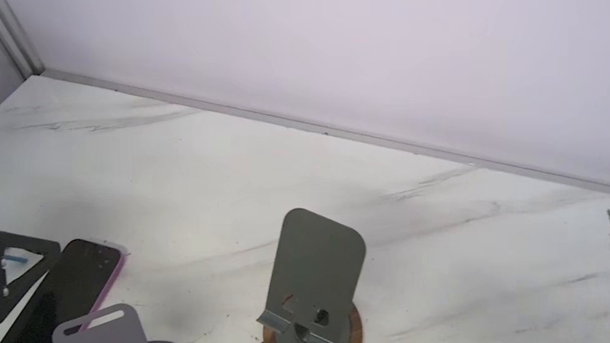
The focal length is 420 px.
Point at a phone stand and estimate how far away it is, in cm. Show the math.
Pixel: (312, 317)
Edges: (268, 288), (357, 311)
Size in the image = sqrt((357 - 268)^2 + (311 - 288)^2) = 92 px
True size: about 7.4 cm
Depth = focal length * true size / size in the image = 420 * 7.4 / 92 = 33.8 cm
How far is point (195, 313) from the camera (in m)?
0.416
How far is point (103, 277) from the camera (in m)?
0.434
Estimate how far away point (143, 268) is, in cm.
45.0
